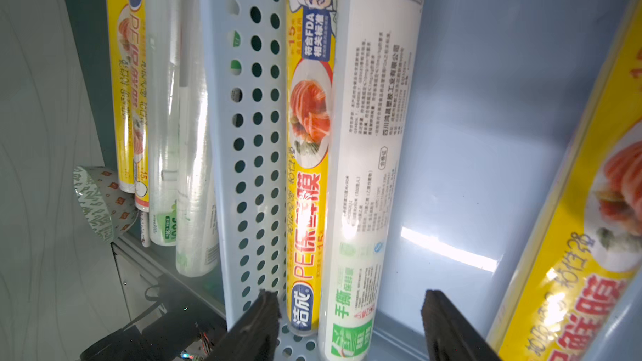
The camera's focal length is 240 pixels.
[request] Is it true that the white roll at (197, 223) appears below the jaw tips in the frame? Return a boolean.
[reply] False
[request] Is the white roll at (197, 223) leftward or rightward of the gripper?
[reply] Left
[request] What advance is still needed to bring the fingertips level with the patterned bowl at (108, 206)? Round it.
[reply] 0.22 meters
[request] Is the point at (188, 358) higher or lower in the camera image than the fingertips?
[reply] Lower
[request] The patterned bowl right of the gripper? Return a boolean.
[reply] False
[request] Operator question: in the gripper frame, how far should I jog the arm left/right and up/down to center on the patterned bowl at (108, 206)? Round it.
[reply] Left by 0.34 meters, down by 0.10 meters
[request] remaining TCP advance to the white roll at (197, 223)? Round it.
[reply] 0.15 meters
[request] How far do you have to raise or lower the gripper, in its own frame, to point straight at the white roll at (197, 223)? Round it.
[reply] Down by 0.08 meters
